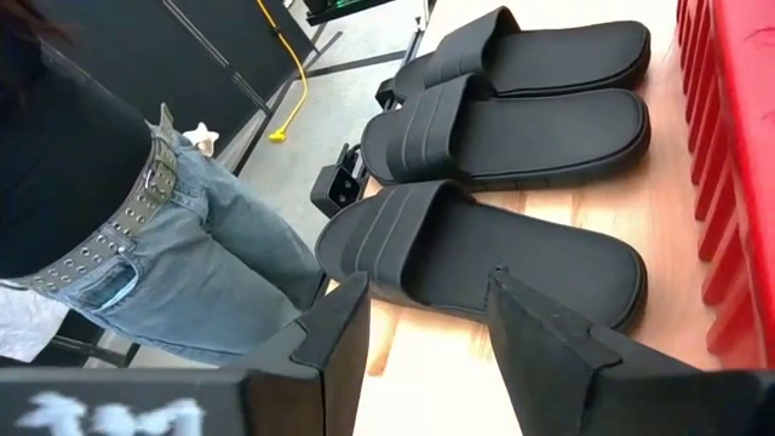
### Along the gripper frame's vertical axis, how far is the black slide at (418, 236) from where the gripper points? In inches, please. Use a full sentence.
The up/down offset of the black slide at (418, 236) from the tool axis, in the tool frame, is 2.6 in down.

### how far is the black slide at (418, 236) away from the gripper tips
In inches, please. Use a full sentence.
The black slide at (418, 236) sits 8.0 in from the gripper's fingertips.

